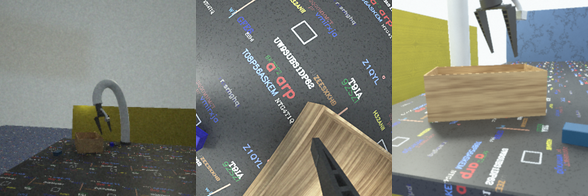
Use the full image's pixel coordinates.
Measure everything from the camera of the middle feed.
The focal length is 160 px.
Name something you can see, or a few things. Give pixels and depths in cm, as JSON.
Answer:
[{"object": "bin", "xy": [301, 186], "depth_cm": 19.8}]

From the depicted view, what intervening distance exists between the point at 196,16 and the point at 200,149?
0.211m

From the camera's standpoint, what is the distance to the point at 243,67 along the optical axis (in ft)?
0.646

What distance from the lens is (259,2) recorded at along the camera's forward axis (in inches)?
7.76

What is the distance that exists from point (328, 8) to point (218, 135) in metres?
0.241

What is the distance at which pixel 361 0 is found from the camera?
8.02 inches

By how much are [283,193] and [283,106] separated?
5.03 inches

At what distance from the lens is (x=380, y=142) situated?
20.6cm

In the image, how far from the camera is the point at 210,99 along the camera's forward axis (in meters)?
0.195

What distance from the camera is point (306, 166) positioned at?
0.650ft

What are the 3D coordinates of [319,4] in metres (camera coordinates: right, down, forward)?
(0.042, -0.136, 0.201)

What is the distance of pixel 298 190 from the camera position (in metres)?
0.198

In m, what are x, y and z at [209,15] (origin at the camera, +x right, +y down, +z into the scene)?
(-0.125, -0.130, 0.194)

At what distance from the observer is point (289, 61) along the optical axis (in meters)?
0.199
